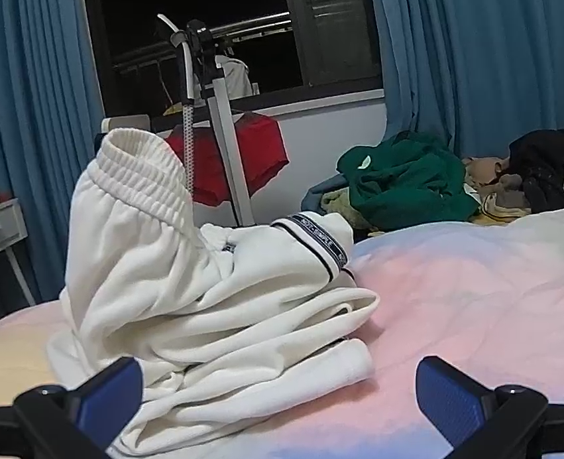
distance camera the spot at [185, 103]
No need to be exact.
4 ft
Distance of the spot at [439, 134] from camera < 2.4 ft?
no
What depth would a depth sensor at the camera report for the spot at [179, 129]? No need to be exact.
5 ft
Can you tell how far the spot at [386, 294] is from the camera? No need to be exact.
2 ft
